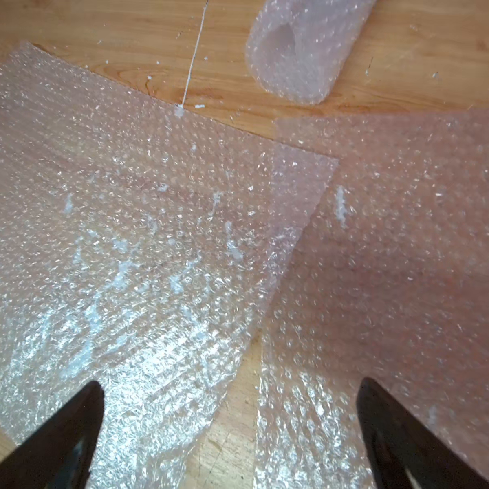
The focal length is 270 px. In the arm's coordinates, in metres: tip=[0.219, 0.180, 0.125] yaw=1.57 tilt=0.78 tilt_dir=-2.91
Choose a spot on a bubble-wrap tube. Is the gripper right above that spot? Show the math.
Bubble-wrap tube: pixel (304, 34)
Going straight down, the gripper lands at: (266, 360)
Gap right in the image ≈ 0.039 m
Gap up in the image ≈ 0.207 m
Image right, in the arm's axes = (cos(yaw), sin(yaw)) = (cos(1.57), sin(1.57)) = (0.001, 1.000)
Image up, in the arm's axes = (-sin(yaw), cos(yaw)) = (-1.000, 0.001)
Move = gap right · image right + gap up · image up = 0.039 · (0.001, 1.000) + 0.207 · (-1.000, 0.001) = (-0.207, 0.039) m
New position = tip + move = (0.219, 0.180) + (-0.207, 0.039) = (0.012, 0.219) m
Distance to move = √((-0.207)² + 0.039²) = 0.211 m
Lined up (within 0.02 m)? 0.211 ≥ 0.02, so no
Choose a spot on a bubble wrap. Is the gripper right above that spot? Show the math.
Bubble wrap: pixel (89, 250)
Going straight down, the gripper lands at: (266, 360)
Gap right in the image ≈ -0.160 m
Gap up in the image ≈ 0.084 m
Image right, in the arm's axes = (cos(yaw), sin(yaw)) = (cos(1.57), sin(1.57)) = (0.001, 1.000)
Image up, in the arm's axes = (-sin(yaw), cos(yaw)) = (-1.000, 0.001)
Move = gap right · image right + gap up · image up = -0.160 · (0.001, 1.000) + 0.084 · (-1.000, 0.001) = (-0.084, -0.160) m
New position = tip + move = (0.219, 0.180) + (-0.084, -0.160) = (0.135, 0.020) m
Distance to move = √((-0.084)² + (-0.160)²) = 0.181 m
Lined up (within 0.02 m)? 0.181 ≥ 0.02, so no
